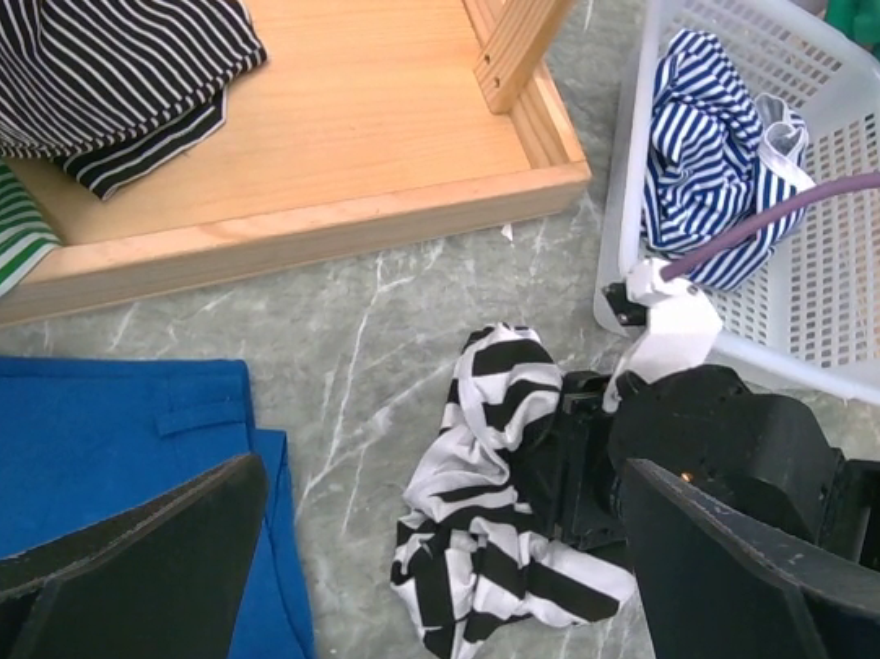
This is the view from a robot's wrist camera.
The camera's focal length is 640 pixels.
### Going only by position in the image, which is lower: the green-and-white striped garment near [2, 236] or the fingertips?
the fingertips

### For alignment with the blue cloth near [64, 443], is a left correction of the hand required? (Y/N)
Y

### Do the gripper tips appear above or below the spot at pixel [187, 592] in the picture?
above

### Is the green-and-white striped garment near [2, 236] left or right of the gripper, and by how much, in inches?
9 in left

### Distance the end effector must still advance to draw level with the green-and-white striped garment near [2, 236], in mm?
187 mm

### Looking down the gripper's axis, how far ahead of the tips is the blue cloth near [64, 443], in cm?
11 cm

